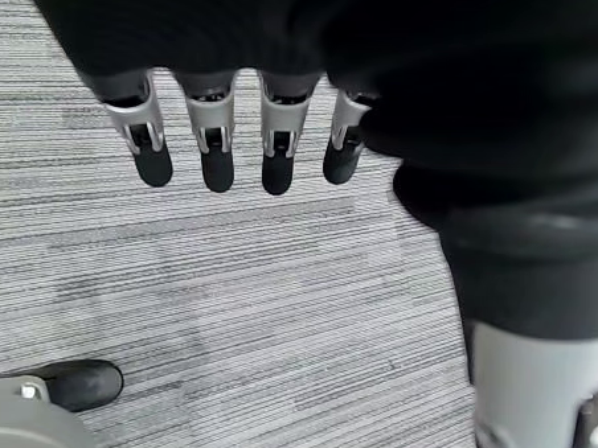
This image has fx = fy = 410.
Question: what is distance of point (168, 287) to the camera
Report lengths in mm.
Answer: It's 602 mm away.

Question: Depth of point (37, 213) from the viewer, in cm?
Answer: Looks like 55.4 cm.

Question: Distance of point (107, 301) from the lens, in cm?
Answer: Around 56.3 cm.

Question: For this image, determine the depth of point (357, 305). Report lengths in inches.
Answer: Point (357, 305) sits about 29.0 in away.

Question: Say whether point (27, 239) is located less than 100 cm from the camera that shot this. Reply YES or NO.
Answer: YES

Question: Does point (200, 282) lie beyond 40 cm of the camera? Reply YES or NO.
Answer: YES

